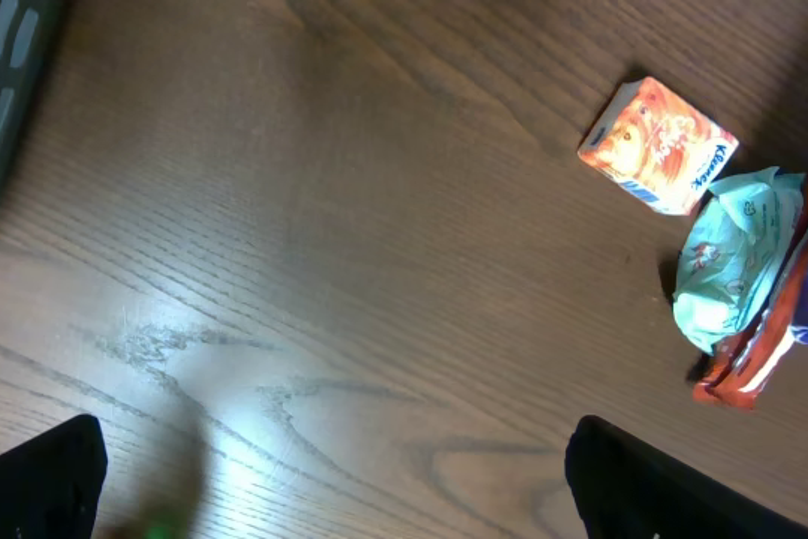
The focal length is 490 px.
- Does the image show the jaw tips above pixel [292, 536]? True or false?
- True.
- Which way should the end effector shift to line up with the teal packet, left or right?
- right
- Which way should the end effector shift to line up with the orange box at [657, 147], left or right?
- right
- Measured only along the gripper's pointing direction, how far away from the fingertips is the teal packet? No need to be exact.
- The teal packet: 21 centimeters.
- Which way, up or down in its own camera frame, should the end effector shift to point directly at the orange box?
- That's a move up.
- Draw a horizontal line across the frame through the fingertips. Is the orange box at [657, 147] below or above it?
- In the frame, the orange box at [657, 147] is above the fingertips.
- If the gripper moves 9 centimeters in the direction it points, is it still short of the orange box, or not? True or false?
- True
